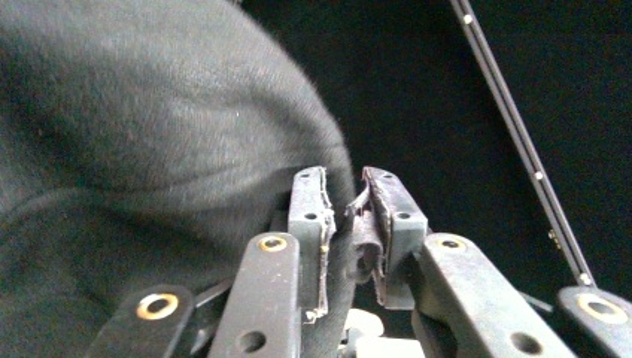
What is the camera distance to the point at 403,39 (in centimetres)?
110.5

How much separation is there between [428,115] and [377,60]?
267 millimetres

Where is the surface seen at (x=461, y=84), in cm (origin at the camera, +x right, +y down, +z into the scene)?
(47.4, -31.1, 105.4)

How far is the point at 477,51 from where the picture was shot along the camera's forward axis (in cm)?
99.5

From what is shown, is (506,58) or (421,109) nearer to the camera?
(506,58)

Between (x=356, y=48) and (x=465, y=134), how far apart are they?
19.36 inches

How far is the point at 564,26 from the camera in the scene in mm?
894

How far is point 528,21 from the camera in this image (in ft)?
3.039

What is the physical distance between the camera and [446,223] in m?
1.161

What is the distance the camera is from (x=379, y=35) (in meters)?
1.137

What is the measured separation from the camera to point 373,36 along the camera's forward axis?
3.762 ft

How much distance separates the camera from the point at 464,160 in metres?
1.100

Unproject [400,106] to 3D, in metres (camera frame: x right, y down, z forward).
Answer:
(0.300, -0.259, 1.154)

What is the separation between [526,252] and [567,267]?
0.115 metres

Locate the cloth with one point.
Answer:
[149,112]

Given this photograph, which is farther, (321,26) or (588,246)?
(321,26)

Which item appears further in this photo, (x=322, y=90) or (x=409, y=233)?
(x=322, y=90)

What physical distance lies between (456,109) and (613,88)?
15.61 inches
